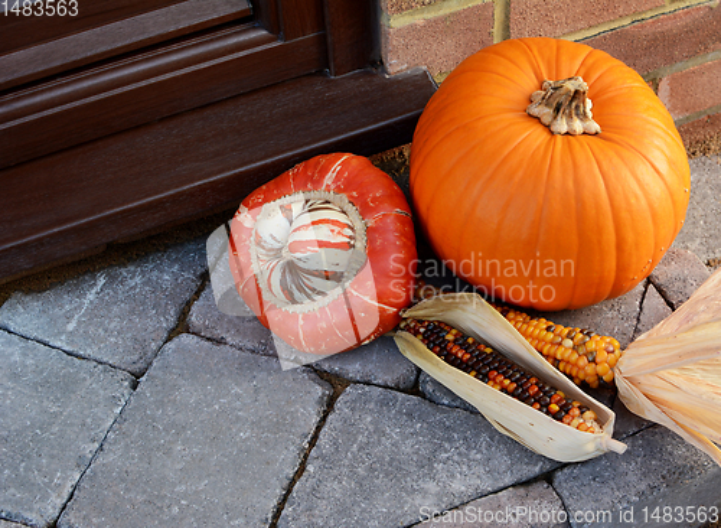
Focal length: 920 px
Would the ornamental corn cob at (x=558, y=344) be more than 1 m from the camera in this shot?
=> No.
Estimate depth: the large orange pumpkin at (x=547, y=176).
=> Around 0.82 m.
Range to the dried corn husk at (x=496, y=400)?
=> Around 0.81 m.
